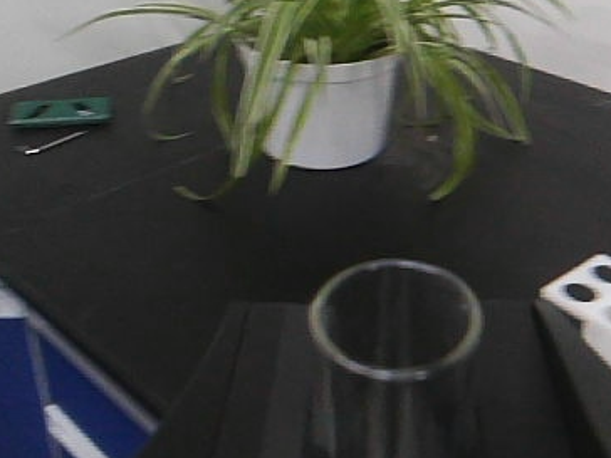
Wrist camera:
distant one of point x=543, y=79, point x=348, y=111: point x=543, y=79
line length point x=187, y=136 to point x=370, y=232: 0.282 m
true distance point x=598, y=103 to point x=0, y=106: 0.744 m
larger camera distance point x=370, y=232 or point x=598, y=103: point x=598, y=103
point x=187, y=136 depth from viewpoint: 0.959 m
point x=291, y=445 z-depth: 0.088 m
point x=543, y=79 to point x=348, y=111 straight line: 0.393 m
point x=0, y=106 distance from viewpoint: 1.028 m
